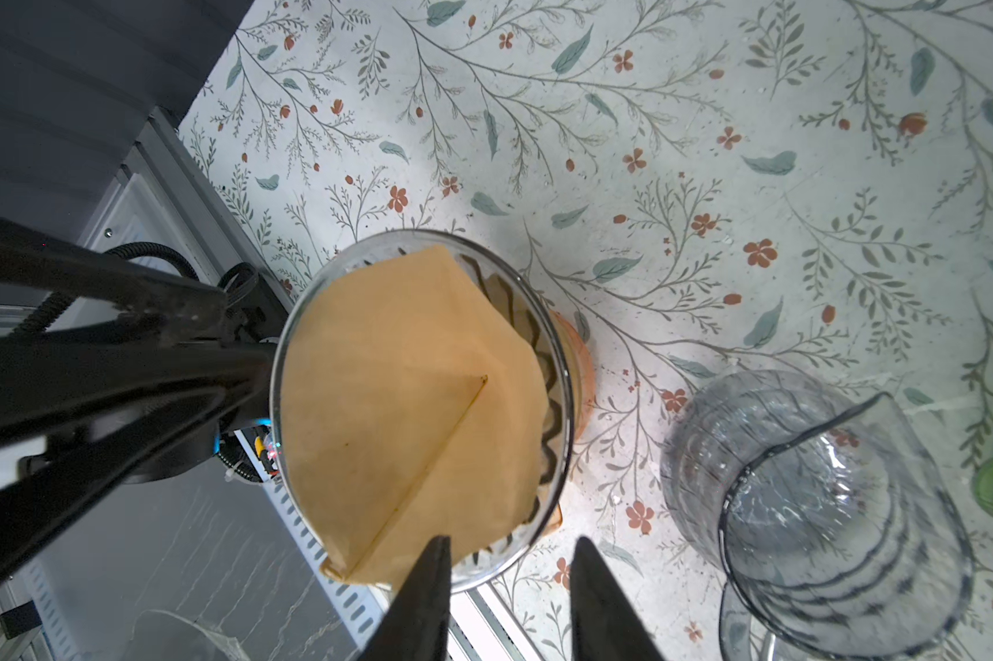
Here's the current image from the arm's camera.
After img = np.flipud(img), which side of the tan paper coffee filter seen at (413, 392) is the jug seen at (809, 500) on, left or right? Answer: Right
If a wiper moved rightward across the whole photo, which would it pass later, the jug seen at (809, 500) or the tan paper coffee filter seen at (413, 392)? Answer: The jug
